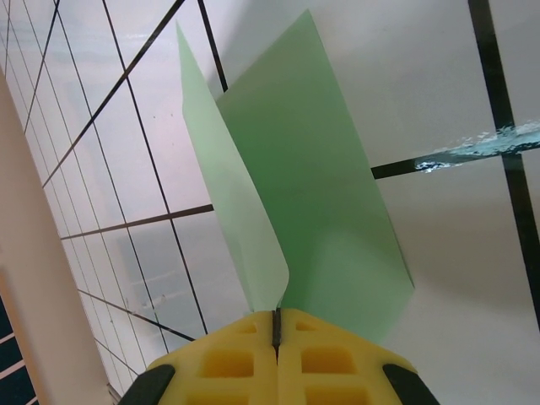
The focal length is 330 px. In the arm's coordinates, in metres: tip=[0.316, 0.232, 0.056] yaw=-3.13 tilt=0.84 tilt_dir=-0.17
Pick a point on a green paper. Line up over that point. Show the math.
Green paper: pixel (283, 111)
Spot straight below the gripper: (366, 272)
Error right in the image ≈ -0.039 m
Error up in the image ≈ 0.055 m
Image right, in the arm's axes = (cos(yaw), sin(yaw)) = (cos(-3.13), sin(-3.13)) = (-1.000, -0.012)
Image up, in the arm's axes = (-sin(yaw), cos(yaw)) = (0.012, -1.000)
Move = error right × image right + error up × image up = -0.039 × (-1.000, -0.012) + 0.055 × (0.012, -1.000) = (0.040, -0.055) m
New position = tip + move = (0.316, 0.232) + (0.040, -0.055) = (0.356, 0.177) m
Length of the move = √(0.040² + (-0.055)²) = 0.068 m
Lined up before the move (within 0.02 m)? 0.068 ≥ 0.02, so no
